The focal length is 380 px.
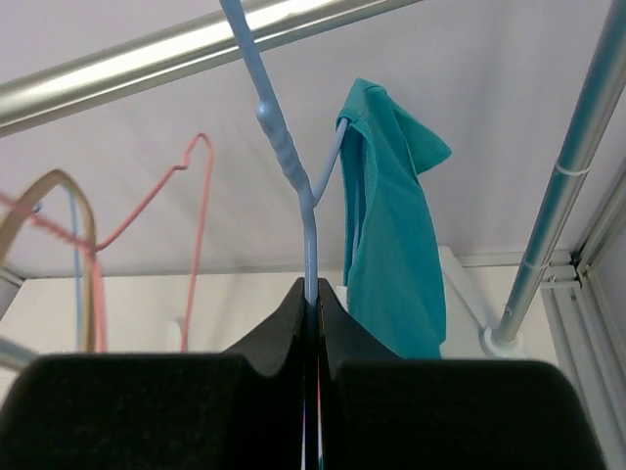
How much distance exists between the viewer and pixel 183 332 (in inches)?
27.55

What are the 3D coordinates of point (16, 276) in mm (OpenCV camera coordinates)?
(-714, 92, 895)

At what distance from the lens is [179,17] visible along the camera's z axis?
38.2 cm

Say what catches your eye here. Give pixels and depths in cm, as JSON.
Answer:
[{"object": "rail", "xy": [197, 50], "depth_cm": 16.1}]

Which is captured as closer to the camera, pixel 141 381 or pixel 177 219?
pixel 141 381

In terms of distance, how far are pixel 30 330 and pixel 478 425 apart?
1.02 m

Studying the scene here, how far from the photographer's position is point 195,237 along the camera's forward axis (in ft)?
2.31

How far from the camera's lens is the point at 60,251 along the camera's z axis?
792 mm

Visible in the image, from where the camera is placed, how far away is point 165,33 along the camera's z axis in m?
0.16

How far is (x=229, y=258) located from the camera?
754mm

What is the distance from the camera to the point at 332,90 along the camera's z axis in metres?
0.44

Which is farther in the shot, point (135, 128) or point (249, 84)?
point (135, 128)

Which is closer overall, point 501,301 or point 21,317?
point 501,301

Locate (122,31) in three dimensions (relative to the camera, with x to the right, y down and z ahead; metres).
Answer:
(-0.205, -0.216, 0.398)

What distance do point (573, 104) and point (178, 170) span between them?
0.52 m

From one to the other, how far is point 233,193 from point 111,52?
1.427 ft

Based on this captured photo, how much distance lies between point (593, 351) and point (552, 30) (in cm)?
45.8

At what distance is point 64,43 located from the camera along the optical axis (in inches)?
16.26
